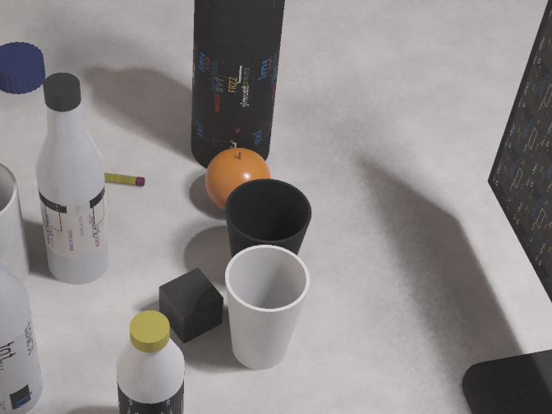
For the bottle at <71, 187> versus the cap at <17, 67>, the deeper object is the cap.
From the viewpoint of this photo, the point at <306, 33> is 1289 millimeters away.
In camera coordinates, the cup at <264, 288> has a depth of 942 millimeters.
